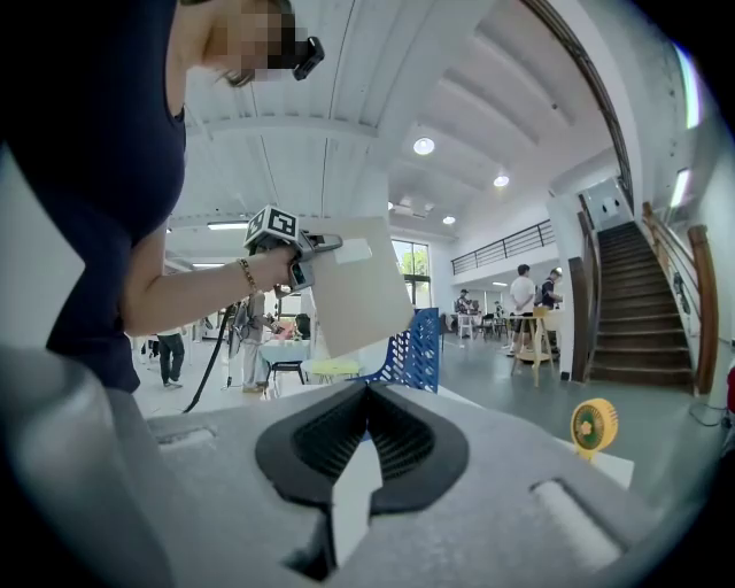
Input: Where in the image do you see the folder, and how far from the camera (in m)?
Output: (351, 287), 0.39m
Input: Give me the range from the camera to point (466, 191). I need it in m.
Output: 5.79m
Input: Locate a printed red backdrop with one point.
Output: I don't see any printed red backdrop in this image.
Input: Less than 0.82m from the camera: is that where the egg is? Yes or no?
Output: The camera can't see the egg from here.
